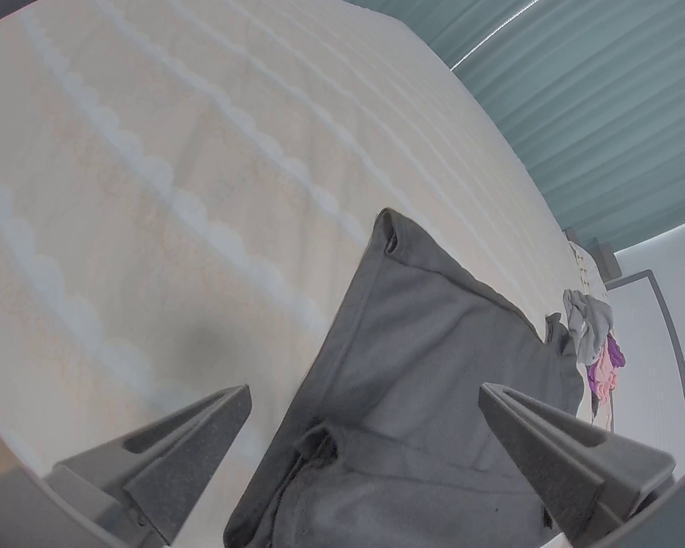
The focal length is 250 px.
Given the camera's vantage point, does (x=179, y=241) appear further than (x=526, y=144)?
No

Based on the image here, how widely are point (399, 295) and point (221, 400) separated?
0.452ft

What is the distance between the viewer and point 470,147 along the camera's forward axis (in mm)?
458

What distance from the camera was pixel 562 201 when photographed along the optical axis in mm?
1278

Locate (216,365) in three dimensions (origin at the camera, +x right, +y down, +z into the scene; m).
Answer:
(-0.061, 0.044, 0.110)

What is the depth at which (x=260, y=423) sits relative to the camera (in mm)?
111

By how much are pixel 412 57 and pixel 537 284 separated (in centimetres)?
68.5

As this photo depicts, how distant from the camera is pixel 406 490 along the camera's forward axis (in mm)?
125

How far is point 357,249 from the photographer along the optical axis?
0.599 feet

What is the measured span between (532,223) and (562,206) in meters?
1.244

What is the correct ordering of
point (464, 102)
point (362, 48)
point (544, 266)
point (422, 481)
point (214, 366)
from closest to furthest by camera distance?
point (214, 366) → point (422, 481) → point (362, 48) → point (544, 266) → point (464, 102)

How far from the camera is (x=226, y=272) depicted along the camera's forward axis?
0.126 meters

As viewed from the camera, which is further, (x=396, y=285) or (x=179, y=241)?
(x=396, y=285)

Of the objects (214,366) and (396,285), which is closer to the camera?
(214,366)

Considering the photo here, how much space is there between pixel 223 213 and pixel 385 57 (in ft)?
1.653

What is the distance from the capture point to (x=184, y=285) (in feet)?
0.369

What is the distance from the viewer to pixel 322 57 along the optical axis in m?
0.257

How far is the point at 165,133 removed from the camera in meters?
0.124

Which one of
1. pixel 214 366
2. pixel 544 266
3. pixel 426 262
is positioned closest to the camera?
pixel 214 366

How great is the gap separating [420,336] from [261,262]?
12.5 centimetres

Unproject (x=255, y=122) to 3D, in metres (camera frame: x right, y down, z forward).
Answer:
(-0.068, -0.114, 0.166)

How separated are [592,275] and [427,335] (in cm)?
146.0

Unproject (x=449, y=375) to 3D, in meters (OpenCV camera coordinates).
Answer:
(0.086, 0.083, 0.183)
